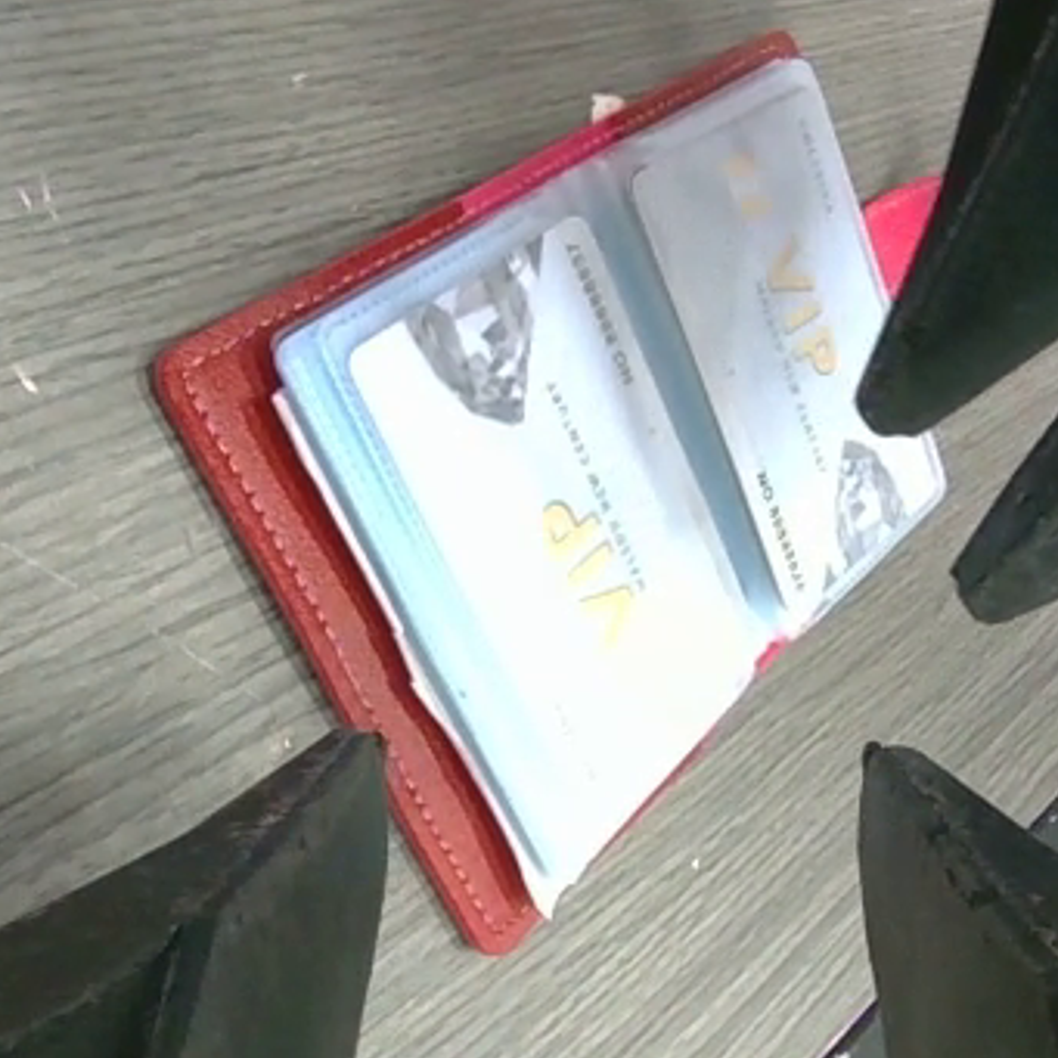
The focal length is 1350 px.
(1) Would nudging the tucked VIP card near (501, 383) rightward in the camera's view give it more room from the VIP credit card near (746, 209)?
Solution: No
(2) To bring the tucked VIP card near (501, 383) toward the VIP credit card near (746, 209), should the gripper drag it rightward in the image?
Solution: Yes
